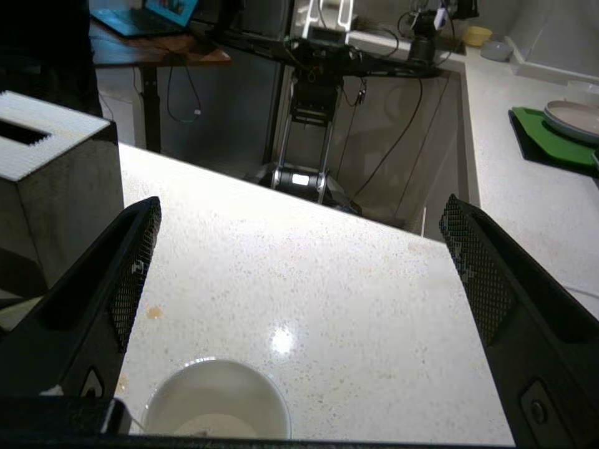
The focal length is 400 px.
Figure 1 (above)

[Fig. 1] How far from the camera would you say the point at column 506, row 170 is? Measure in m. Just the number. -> 0.803
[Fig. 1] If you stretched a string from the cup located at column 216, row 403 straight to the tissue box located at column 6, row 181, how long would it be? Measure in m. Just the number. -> 0.235
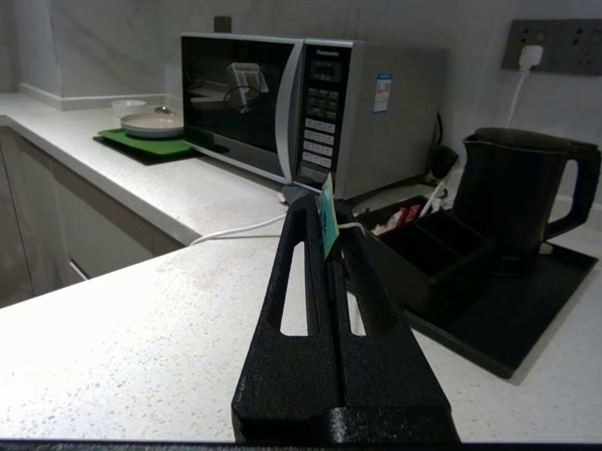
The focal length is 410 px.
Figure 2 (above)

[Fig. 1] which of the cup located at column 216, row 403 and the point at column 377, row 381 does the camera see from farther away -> point at column 377, row 381
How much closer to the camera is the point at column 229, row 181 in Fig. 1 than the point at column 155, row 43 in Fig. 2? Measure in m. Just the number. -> 0.903
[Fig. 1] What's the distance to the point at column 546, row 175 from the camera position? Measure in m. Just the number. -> 0.810
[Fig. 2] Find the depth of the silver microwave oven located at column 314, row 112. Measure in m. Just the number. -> 0.684
